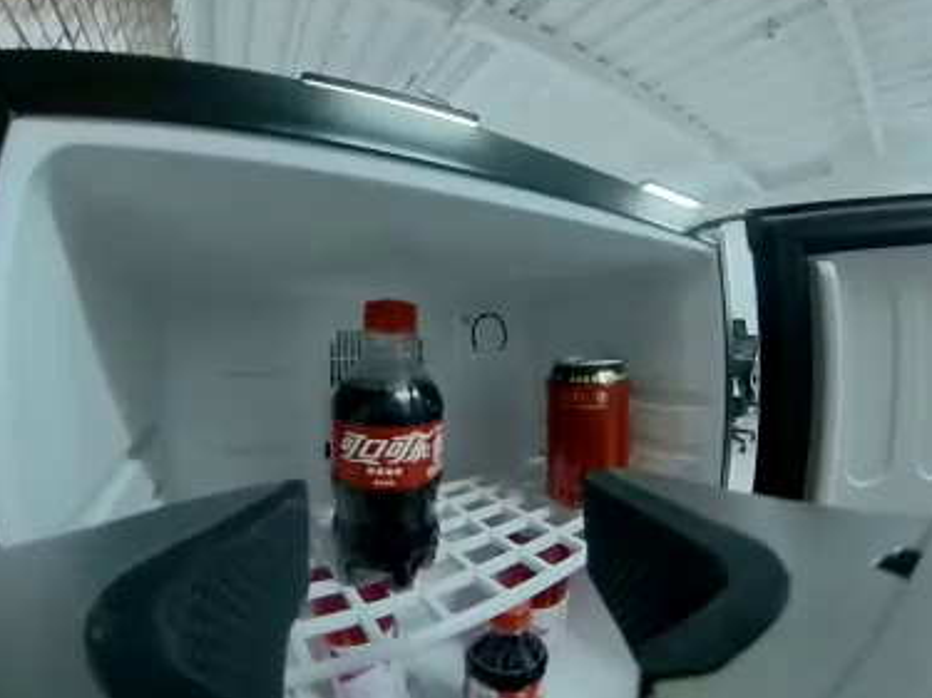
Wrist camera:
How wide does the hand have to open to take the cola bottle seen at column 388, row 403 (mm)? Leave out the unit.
55
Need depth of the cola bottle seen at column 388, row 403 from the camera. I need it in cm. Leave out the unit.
17.8
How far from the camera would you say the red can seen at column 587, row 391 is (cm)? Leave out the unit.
25.0
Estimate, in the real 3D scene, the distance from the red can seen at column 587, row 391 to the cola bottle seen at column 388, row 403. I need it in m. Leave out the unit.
0.150
